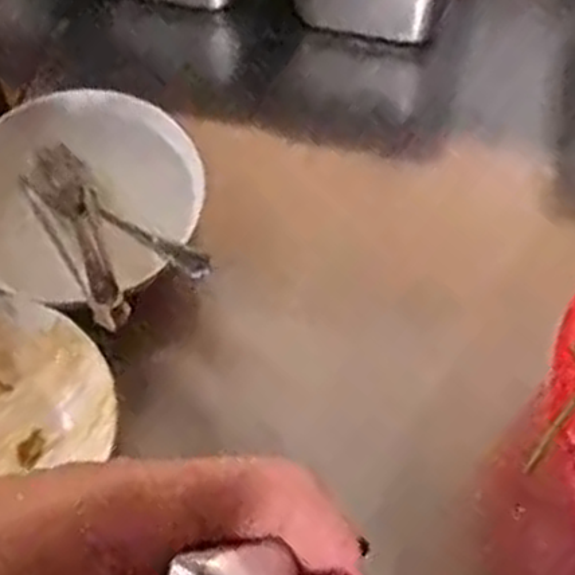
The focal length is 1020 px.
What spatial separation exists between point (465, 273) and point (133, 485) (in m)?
0.514

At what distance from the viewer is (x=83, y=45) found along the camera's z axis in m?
0.865

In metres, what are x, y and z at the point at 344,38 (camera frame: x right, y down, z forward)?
(0.045, -0.197, 0.807)

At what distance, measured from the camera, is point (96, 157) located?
0.707 m

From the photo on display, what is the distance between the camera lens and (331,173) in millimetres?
767

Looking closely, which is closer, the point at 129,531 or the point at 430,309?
the point at 129,531

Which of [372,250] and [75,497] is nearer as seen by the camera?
[75,497]

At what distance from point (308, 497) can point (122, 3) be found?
2.254ft

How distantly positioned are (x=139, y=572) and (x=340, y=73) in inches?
25.52

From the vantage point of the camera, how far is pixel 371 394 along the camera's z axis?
0.665m

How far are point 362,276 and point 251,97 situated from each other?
28.0 centimetres

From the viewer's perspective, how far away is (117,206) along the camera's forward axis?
0.699 meters

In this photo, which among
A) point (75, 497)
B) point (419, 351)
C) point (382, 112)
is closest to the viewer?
point (75, 497)

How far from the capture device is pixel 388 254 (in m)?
0.720

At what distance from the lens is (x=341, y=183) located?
2.508 ft

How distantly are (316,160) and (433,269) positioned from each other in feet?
0.424

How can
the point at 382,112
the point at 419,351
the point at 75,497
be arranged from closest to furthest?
1. the point at 75,497
2. the point at 419,351
3. the point at 382,112

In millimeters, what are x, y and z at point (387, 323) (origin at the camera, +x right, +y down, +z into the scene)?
(66, 24, 685)

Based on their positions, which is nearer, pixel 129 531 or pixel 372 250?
pixel 129 531

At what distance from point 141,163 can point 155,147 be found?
1.5 centimetres

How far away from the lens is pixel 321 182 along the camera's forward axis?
0.753 m

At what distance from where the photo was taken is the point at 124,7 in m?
0.859

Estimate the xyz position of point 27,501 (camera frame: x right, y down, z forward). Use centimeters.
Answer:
(-6.1, 5.0, 23.5)
